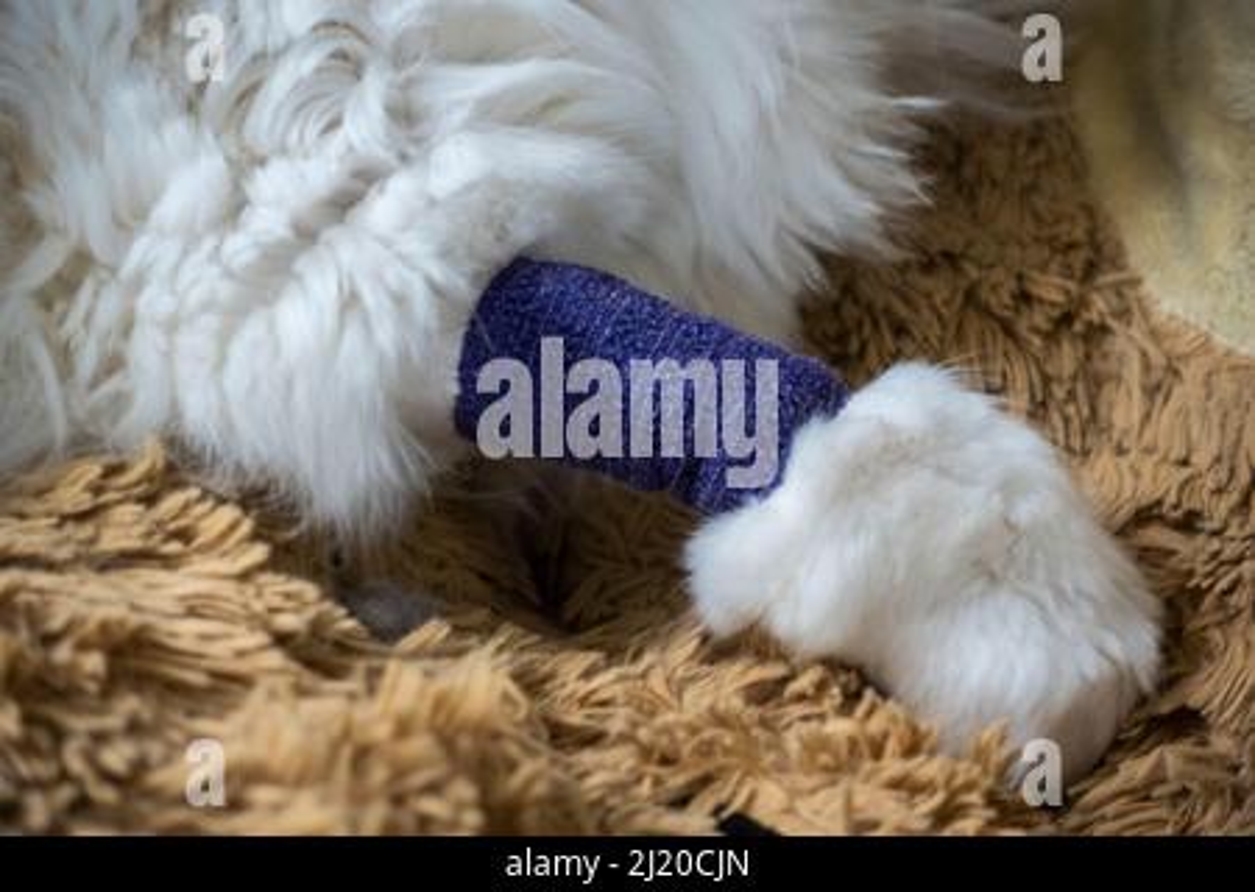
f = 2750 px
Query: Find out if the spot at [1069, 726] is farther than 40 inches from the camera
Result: no
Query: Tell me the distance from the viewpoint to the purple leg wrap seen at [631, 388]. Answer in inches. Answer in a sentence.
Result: From where the picture was taken, the purple leg wrap seen at [631, 388] is about 17.1 inches away.
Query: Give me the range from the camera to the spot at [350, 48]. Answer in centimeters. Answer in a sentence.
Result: Relative to the camera, the spot at [350, 48] sits at a depth of 44.3 centimeters.
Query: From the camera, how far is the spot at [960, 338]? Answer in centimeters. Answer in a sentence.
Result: The distance between the lens and the spot at [960, 338] is 48.1 centimeters.
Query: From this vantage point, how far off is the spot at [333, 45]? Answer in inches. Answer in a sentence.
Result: The distance between the lens and the spot at [333, 45] is 17.4 inches.
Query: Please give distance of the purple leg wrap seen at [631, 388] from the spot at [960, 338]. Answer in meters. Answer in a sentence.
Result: The purple leg wrap seen at [631, 388] and the spot at [960, 338] sit about 0.074 meters from each other.
